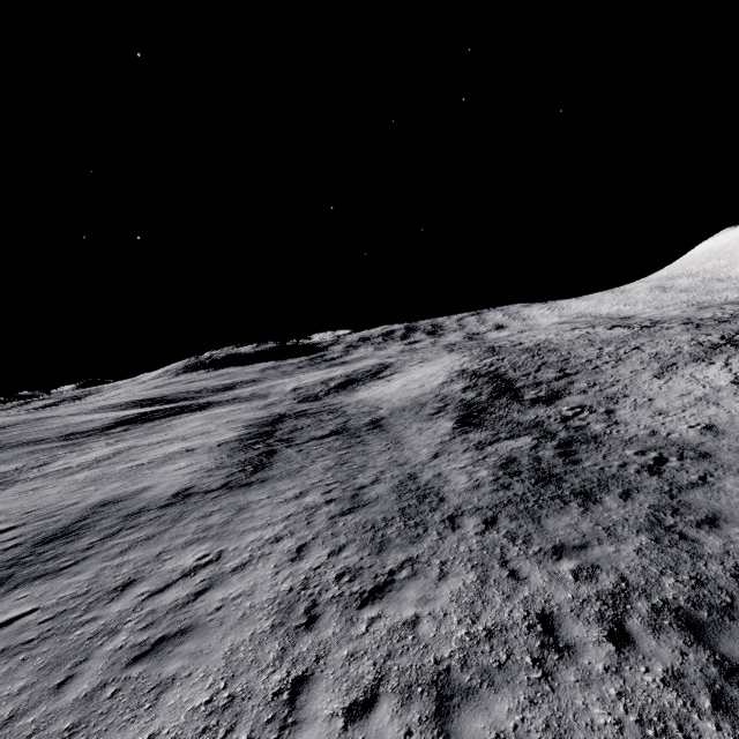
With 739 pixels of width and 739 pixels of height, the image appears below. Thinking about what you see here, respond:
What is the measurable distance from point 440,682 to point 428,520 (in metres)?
5.05

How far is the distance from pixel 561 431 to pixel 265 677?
16.6 metres

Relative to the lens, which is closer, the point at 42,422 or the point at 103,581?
the point at 103,581

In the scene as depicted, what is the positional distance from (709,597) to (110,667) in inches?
410

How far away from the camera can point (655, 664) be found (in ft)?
17.1

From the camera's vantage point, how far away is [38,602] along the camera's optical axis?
870 cm

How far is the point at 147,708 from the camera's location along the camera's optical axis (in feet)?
18.1

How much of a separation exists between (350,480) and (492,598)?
7.88 meters

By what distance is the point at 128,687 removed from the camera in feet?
19.5

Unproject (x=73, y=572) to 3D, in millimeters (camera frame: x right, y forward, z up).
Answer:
(-7940, 9906, -5433)

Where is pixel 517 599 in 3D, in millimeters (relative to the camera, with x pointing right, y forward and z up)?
(2725, 6785, -4230)

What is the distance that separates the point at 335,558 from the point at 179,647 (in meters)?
3.46

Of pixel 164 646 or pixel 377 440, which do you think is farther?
pixel 377 440

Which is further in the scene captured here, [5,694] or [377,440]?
[377,440]

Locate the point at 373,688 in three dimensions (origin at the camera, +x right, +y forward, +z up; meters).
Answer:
(0.06, 5.36, -4.63)

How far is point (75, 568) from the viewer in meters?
10.1

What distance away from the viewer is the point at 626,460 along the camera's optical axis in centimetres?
1338

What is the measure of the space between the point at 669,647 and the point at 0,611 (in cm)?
1339

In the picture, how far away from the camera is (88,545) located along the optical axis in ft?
37.5

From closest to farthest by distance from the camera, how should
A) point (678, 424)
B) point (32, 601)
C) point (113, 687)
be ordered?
point (113, 687) → point (32, 601) → point (678, 424)

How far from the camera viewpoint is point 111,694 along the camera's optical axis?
19.2 feet

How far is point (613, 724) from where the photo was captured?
4500 mm

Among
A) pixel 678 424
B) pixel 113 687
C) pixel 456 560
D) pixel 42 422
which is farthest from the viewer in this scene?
pixel 42 422
